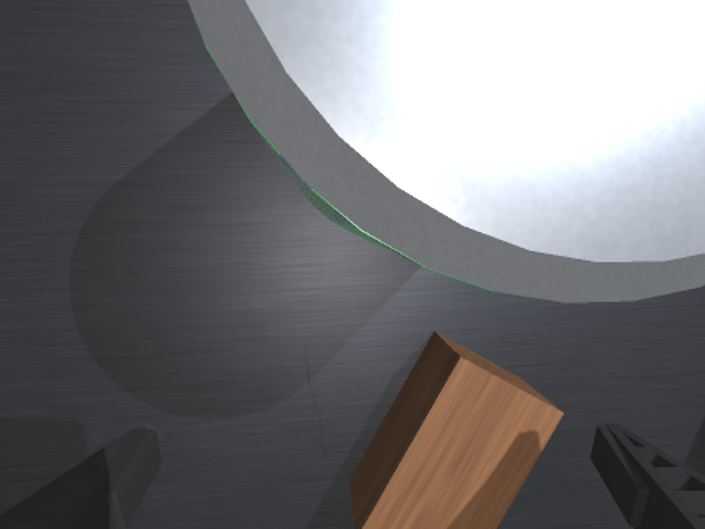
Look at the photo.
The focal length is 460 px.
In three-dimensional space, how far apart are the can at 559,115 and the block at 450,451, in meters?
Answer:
0.109 m
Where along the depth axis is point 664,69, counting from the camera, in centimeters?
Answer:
3.5 cm
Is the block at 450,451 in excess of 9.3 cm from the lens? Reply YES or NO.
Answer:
YES
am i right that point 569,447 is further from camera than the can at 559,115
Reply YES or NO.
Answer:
YES
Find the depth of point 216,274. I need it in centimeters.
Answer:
14.3 cm
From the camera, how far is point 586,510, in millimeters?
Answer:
160 mm
